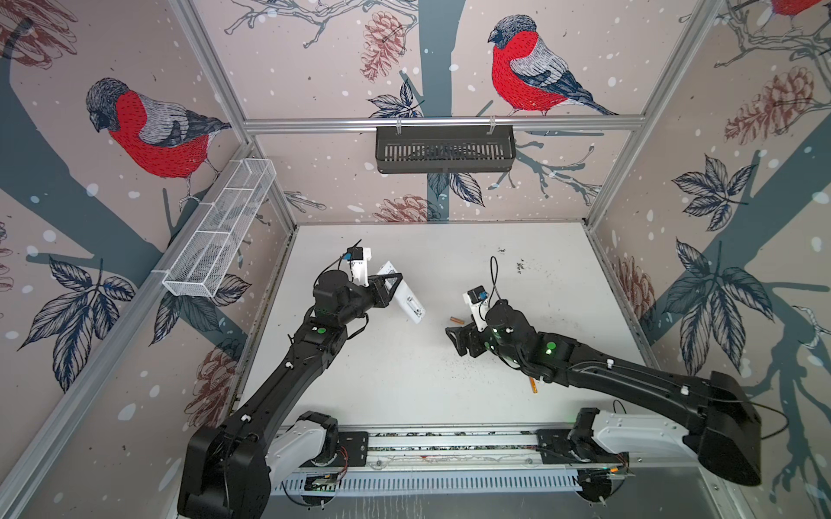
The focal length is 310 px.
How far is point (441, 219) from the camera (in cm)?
129.1
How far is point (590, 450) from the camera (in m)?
0.638
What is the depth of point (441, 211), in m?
1.263
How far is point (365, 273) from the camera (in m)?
0.706
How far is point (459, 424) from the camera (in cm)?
79.5
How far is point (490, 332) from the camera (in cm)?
67.0
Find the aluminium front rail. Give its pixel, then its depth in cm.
(414, 450), 76.2 cm
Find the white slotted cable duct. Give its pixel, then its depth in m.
(571, 483), 0.704 m
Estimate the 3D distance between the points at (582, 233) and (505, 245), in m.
0.314
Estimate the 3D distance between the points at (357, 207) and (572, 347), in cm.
93.5
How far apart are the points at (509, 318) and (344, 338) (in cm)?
32.5
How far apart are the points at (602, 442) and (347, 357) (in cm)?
64.5
